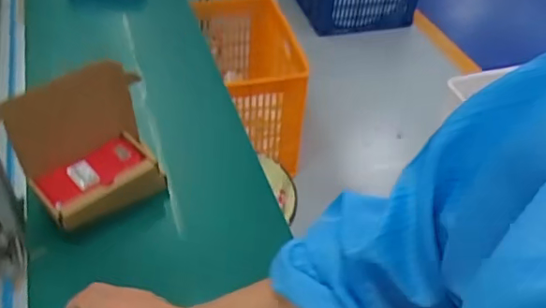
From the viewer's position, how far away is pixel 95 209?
2.073 ft

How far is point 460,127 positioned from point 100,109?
457 mm

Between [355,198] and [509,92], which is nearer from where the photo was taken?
[509,92]

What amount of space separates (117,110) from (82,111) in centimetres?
4.4

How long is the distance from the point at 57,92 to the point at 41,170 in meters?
0.106

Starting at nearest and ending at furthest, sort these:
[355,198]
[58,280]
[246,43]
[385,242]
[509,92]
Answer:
[509,92] → [385,242] → [355,198] → [58,280] → [246,43]

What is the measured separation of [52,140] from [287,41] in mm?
1549

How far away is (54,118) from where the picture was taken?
0.637 m

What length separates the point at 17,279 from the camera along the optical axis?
585 millimetres

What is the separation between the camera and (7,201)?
22.44 inches

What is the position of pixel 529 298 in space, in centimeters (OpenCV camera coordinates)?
(10.3, 5.8, 22.3)

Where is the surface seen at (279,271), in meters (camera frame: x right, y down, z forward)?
(0.005, 0.090, 0.413)

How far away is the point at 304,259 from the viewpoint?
42.1 cm

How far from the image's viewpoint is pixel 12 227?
587mm

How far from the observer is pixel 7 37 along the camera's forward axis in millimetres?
1195

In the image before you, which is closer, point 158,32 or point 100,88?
point 100,88

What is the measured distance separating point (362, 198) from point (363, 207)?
0.43 inches

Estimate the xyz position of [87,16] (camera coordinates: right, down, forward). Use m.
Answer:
(-0.449, -0.334, 1.292)

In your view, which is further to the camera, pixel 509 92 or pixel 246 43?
pixel 246 43

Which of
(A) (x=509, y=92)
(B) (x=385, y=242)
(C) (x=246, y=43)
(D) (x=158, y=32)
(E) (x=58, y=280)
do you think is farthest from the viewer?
(C) (x=246, y=43)

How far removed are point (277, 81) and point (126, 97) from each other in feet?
3.360

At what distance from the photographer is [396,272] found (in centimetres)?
37.2

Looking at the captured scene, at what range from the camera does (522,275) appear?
8.87 inches
